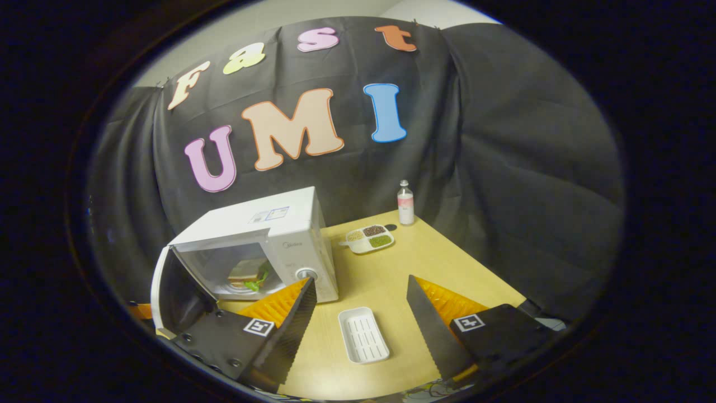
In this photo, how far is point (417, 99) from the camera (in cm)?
63.6

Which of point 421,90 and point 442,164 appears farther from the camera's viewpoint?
point 442,164

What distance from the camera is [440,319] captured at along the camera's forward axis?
69 mm

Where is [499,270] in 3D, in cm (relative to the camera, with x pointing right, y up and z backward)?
(78.5, -39.8, -68.8)

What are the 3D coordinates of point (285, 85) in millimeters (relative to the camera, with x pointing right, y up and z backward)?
(-288, 554, -516)

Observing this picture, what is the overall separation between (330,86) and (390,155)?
0.426m

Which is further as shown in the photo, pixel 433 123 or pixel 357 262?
pixel 433 123

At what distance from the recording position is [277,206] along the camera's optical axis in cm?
41.0

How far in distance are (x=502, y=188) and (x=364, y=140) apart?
0.662 meters

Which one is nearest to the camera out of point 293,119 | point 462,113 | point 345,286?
point 345,286

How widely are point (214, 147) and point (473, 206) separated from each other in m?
1.298

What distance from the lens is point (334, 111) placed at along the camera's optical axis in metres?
0.605

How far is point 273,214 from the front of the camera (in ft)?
1.202

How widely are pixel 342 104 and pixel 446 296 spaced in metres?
0.736

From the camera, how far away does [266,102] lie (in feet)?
1.728

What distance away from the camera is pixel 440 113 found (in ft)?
2.201

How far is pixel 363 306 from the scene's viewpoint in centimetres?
36.0

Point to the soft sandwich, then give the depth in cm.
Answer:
[246, 272], 39.7 cm
